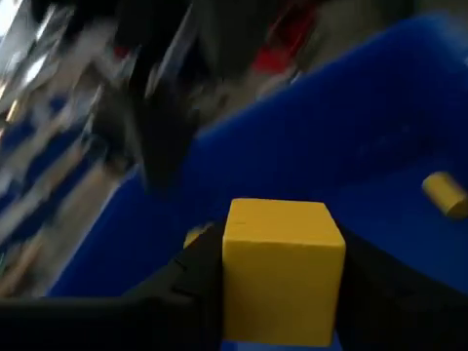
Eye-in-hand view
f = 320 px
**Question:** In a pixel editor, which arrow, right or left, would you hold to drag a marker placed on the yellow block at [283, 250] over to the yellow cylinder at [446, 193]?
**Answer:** Right.

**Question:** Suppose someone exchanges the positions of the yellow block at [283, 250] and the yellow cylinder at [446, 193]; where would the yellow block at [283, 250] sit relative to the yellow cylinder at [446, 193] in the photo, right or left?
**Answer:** Right.

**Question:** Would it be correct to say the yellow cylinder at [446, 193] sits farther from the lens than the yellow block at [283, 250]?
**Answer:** Yes.

